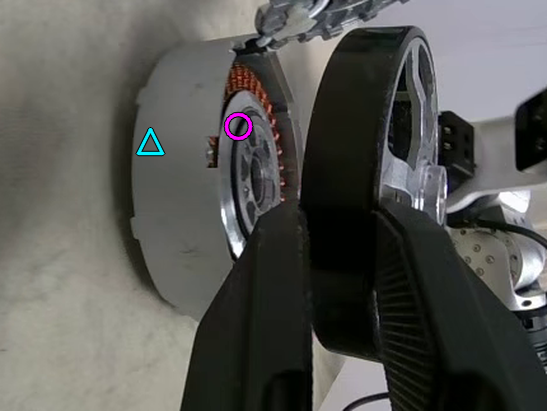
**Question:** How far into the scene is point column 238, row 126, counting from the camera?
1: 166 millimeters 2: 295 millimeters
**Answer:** 1

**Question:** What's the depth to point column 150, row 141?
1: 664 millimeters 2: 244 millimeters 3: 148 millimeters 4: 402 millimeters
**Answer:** 3

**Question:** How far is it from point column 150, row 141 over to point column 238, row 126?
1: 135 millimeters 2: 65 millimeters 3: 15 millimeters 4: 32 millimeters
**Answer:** 4

